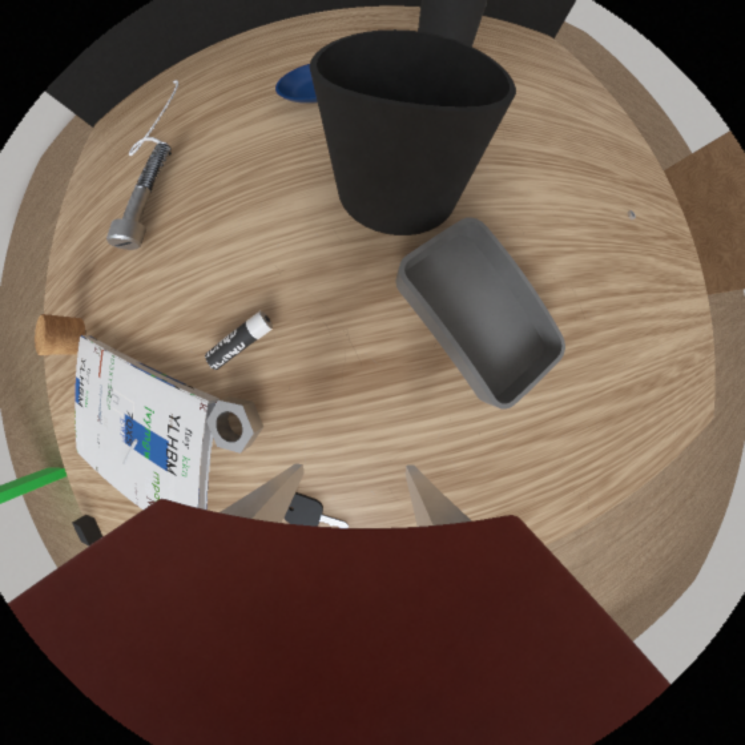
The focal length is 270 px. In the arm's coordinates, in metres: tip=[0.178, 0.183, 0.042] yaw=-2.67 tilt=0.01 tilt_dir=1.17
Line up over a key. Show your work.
Key: at (309, 512)
Spot straight below the gripper: (357, 453)
Offset right in the image ≈ -0.036 m
Offset up in the image ≈ -0.046 m
Image right, in the arm's axes = (cos(yaw), sin(yaw)) = (cos(-2.67), sin(-2.67)) = (-0.891, -0.454)
Image up, in the arm's axes = (-sin(yaw), cos(yaw)) = (0.454, -0.891)
Move = offset right * image right + offset up * image up = -0.036 * (-0.891, -0.454) + (-0.046) * (0.454, -0.891) = (0.011, 0.057) m
Target = tip + move = (0.178, 0.183) + (0.011, 0.057) = (0.189, 0.240) m
Distance to move = sqrt(0.011^2 + 0.057^2) = 0.058 m
Lined up before the move (within 0.02 m)? 0.058 >= 0.02, so no
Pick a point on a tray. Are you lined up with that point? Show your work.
Tray: at (482, 311)
Spot straight below the gripper: (357, 453)
Offset right in the image ≈ 0.082 m
Offset up in the image ≈ 0.093 m
Image right, in the arm's axes = (cos(yaw), sin(yaw)) = (cos(-2.67), sin(-2.67)) = (-0.891, -0.454)
Image up, in the arm's axes = (-sin(yaw), cos(yaw)) = (0.454, -0.891)
Move = offset right * image right + offset up * image up = 0.082 * (-0.891, -0.454) + 0.093 * (0.454, -0.891) = (-0.031, -0.120) m
Target = tip + move = (0.178, 0.183) + (-0.031, -0.120) = (0.147, 0.063) m
Distance to move = sqrt((-0.031)^2 + (-0.120)^2) = 0.124 m
Lined up (within 0.02 m)? 0.124 >= 0.02, so no
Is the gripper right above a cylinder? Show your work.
Cylinder: at (73, 335)
Spot straight below the gripper: (357, 453)
Offset right in the image ≈ -0.298 m
Offset up in the image ≈ 0.094 m
Image right, in the arm's axes = (cos(yaw), sin(yaw)) = (cos(-2.67), sin(-2.67)) = (-0.891, -0.454)
Image up, in the arm's axes = (-sin(yaw), cos(yaw)) = (0.454, -0.891)
Move = offset right * image right + offset up * image up = -0.298 * (-0.891, -0.454) + 0.094 * (0.454, -0.891) = (0.308, 0.052) m
Target = tip + move = (0.178, 0.183) + (0.308, 0.052) = (0.486, 0.235) m
Distance to move = sqrt(0.308^2 + 0.052^2) = 0.312 m
Lined up (within 0.02 m)? 0.312 >= 0.02, so no
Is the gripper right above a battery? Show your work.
Battery: at (238, 339)
Spot straight below the gripper: (357, 453)
Offset right in the image ≈ -0.073 m
Offset up in the image ≈ 0.074 m
Image right, in the arm's axes = (cos(yaw), sin(yaw)) = (cos(-2.67), sin(-2.67)) = (-0.891, -0.454)
Image up, in the arm's axes = (-sin(yaw), cos(yaw)) = (0.454, -0.891)
Move = offset right * image right + offset up * image up = -0.073 * (-0.891, -0.454) + 0.074 * (0.454, -0.891) = (0.099, -0.033) m
Target = tip + move = (0.178, 0.183) + (0.099, -0.033) = (0.277, 0.150) m
Distance to move = sqrt(0.099^2 + (-0.033)^2) = 0.104 m
Lined up (within 0.02 m)? 0.104 >= 0.02, so no
